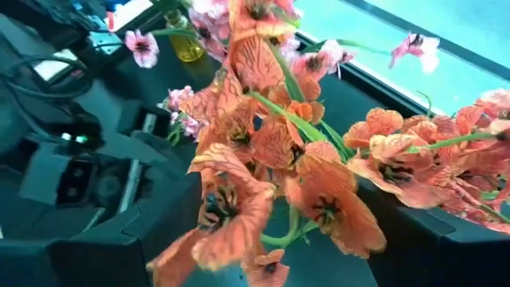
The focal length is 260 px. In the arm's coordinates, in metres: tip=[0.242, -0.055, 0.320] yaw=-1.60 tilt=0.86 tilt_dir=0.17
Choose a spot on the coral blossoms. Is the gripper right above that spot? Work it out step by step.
Coral blossoms: at (319, 199)
Going straight down, the gripper lands at: (309, 251)
Offset right in the picture ~ 0.015 m
Offset up in the picture ~ -0.008 m, ignoring height (the point only appears above the landing spot because of the viewpoint)
Picture right, in the arm's axes = (cos(yaw), sin(yaw)) = (cos(-1.60), sin(-1.60)) = (-0.029, -1.000)
Picture up, in the arm's axes = (-sin(yaw), cos(yaw)) = (1.000, -0.029)
Move = offset right * picture right + offset up * picture up = 0.015 * (-0.029, -1.000) + (-0.008) * (1.000, -0.029) = (-0.008, -0.015) m
Target = tip + move = (0.242, -0.055) + (-0.008, -0.015) = (0.234, -0.070) m
Distance to move = sqrt((-0.008)**2 + (-0.015)**2) = 0.017 m
Lined up (within 0.02 m)? 0.017 < 0.02, so yes
